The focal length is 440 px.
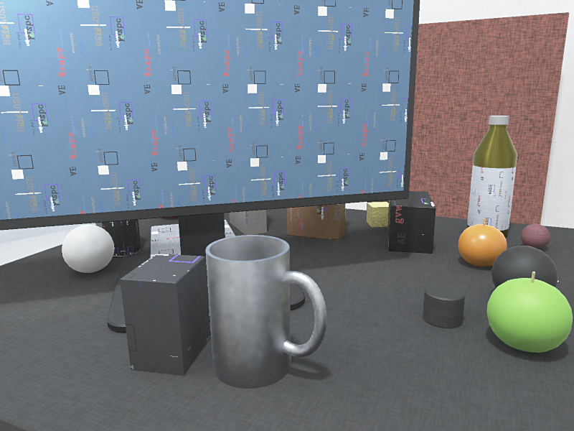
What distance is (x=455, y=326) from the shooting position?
1.494 feet

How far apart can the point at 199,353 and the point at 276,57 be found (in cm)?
33.0

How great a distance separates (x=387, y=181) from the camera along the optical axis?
579mm

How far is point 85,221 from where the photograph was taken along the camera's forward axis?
1.620 feet

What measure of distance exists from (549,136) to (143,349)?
2.379 meters

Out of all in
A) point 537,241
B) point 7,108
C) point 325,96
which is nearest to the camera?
point 7,108

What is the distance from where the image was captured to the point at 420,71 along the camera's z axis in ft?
7.803

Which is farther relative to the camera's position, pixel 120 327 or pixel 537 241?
pixel 537 241

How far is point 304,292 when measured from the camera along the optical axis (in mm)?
547

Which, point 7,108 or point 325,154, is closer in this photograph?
point 7,108

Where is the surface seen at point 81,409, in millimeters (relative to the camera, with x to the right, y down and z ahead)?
(-160, 151, 344)

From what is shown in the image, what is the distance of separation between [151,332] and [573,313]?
17.45 inches

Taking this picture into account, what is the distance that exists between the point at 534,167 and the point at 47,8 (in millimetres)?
2373

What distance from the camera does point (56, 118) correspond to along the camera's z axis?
46.1 centimetres

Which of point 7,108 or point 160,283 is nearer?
point 160,283

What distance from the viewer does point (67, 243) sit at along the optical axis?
1.929 feet

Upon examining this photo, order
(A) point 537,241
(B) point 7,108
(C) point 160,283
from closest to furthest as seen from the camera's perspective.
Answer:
(C) point 160,283, (B) point 7,108, (A) point 537,241

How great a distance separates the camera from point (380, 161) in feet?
1.869

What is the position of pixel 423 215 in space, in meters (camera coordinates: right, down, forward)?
(0.205, -0.001, 0.662)

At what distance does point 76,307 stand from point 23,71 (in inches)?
10.33

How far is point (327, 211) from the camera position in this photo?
73.7 centimetres

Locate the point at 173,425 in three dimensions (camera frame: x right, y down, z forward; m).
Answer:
(-0.083, 0.155, 0.325)

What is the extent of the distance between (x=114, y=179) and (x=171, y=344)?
0.209 meters
